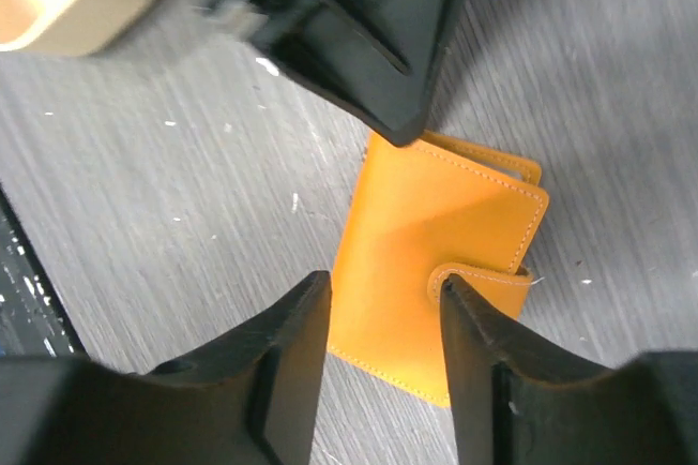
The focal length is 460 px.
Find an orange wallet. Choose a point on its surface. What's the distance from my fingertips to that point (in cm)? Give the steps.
Where the fingertips would meet: pixel (382, 284), depth ~ 14.9 cm
Orange wallet: pixel (445, 213), depth ~ 18.4 cm
Ahead = object depth - fingertip depth = 18.4 - 14.9 = 3.5 cm
Right of the fingertips ~ 2.5 cm
Down from the fingertips ~ -2.4 cm
Total distance = sqrt(ahead**2 + right**2 + down**2) = sqrt(3.5**2 + 2.5**2 + (-2.4)**2) = 4.9 cm
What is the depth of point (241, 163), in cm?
22.6
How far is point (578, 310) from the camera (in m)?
0.20
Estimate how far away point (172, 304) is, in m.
0.26
